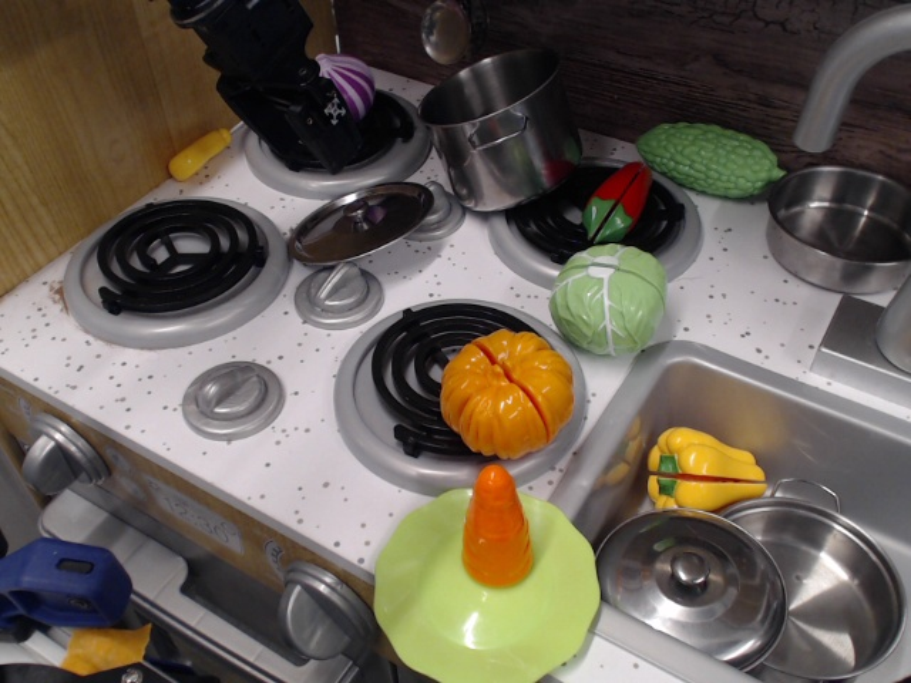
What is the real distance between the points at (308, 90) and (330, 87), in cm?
1.3
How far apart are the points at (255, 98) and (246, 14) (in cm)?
6.6
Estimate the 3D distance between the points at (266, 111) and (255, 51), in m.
0.066
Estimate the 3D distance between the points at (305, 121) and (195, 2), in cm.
7.6
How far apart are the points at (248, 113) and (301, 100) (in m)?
0.064
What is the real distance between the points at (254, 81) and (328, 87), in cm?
3.9
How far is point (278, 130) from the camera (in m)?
0.517
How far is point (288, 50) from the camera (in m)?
0.454
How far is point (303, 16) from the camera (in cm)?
45.6
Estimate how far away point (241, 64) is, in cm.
44.4
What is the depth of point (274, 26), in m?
0.446
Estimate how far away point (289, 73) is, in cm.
44.1
